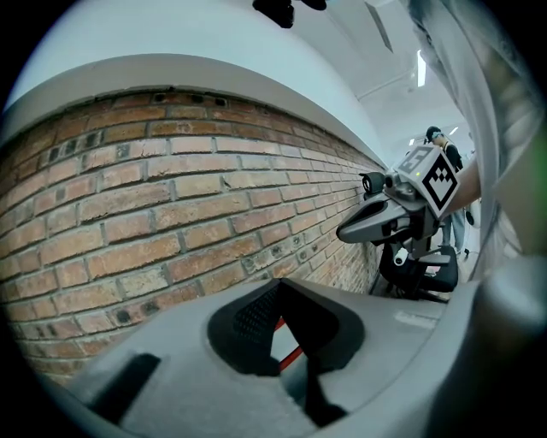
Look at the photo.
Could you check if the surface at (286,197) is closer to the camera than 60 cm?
yes
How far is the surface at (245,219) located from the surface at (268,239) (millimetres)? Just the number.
94
